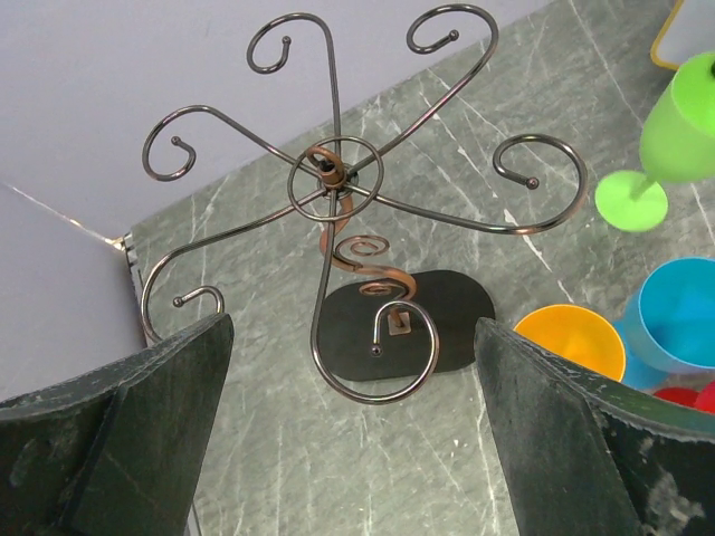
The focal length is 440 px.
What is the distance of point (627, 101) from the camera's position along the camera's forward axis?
574mm

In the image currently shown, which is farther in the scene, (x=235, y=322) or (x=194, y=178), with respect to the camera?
(x=194, y=178)

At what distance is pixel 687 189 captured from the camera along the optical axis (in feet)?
1.685

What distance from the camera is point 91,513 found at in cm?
7.2

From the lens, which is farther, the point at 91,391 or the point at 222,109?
the point at 222,109

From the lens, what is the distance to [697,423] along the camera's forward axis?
0.228 ft

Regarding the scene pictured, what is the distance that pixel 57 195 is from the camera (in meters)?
0.591

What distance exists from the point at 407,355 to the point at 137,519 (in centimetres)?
43.1

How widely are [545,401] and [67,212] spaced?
0.704 metres

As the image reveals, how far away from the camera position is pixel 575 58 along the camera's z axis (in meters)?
0.617

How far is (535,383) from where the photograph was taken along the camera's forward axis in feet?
0.331

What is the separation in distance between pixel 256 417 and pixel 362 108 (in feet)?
1.543

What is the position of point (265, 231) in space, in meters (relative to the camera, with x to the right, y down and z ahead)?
(-0.131, -0.057, 0.632)

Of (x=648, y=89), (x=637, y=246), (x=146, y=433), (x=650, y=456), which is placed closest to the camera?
(x=650, y=456)

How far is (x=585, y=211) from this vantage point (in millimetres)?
533

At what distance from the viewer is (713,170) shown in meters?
0.350

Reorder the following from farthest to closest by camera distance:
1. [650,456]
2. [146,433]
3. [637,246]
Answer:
[637,246], [146,433], [650,456]

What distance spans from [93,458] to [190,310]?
22.45 inches

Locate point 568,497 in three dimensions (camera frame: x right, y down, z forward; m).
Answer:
(0.042, 0.045, 0.086)

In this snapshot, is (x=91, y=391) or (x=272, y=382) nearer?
(x=91, y=391)

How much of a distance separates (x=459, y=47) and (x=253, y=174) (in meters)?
0.374

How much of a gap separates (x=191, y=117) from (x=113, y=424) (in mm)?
582

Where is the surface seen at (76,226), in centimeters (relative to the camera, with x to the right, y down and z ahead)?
(-41.1, -6.6, 63.7)
